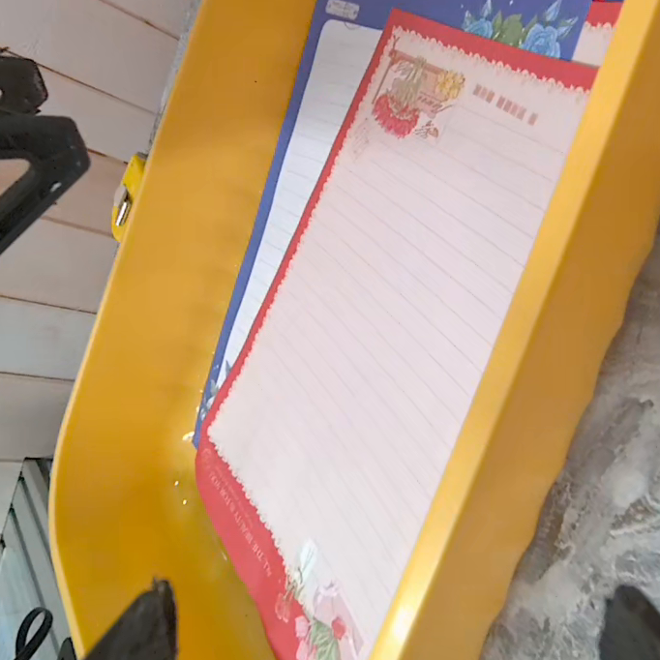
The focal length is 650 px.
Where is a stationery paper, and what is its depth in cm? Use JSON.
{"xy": [354, 380], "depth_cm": 27.7}
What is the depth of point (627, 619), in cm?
8.5
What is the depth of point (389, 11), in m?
0.32
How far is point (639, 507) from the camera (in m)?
0.18
